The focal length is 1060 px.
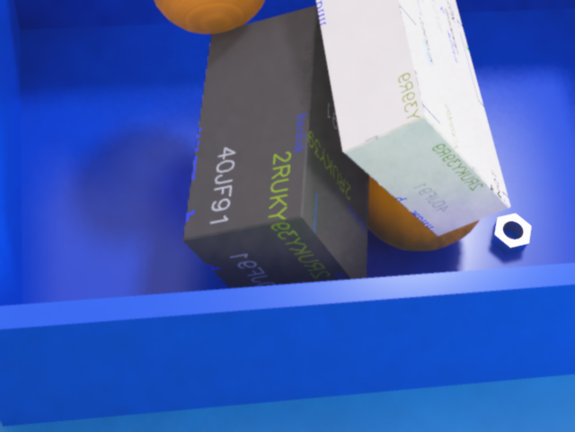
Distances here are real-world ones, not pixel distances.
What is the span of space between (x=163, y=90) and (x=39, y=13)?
0.089 metres

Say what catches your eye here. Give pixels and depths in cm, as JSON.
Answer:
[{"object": "box", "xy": [274, 162], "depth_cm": 48.3}]

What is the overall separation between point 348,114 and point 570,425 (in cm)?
22.3

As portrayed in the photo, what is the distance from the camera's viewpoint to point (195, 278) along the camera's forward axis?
57.9 centimetres

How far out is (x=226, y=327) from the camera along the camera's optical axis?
458 millimetres

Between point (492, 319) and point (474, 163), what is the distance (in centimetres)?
7.3

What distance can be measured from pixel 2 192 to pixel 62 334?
0.321 ft

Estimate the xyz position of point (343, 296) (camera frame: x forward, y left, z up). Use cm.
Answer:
(45.2, -2.4, -3.4)

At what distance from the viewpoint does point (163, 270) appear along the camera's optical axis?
22.83 inches

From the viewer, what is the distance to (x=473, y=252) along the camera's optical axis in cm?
60.4

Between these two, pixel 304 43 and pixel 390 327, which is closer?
pixel 390 327

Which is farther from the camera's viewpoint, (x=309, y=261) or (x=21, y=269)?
(x=21, y=269)

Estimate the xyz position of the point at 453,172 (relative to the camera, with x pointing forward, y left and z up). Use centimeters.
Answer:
(47.4, -7.4, 1.9)

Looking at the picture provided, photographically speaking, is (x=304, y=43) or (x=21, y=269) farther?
(x=21, y=269)

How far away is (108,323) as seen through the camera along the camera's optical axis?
43.9 centimetres

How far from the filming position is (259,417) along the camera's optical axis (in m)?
0.547

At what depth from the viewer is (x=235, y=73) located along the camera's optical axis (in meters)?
0.525

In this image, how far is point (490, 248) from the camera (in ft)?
1.988
